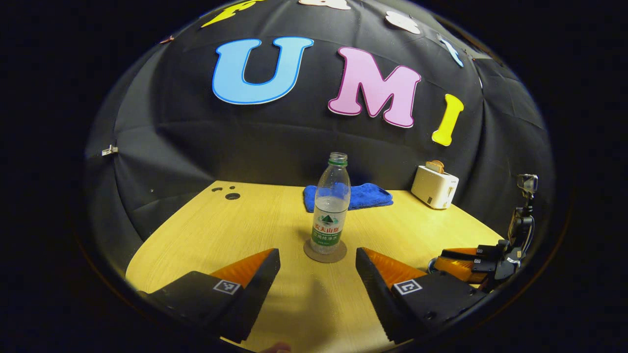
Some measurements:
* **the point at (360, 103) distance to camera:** 20 in.
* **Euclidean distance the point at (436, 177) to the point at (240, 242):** 30 in.
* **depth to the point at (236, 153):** 22 in.
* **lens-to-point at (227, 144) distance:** 21 in.
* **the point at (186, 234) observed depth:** 11 in.
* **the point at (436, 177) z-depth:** 21 in.
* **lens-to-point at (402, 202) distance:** 24 in.
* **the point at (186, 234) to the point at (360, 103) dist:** 29 in.
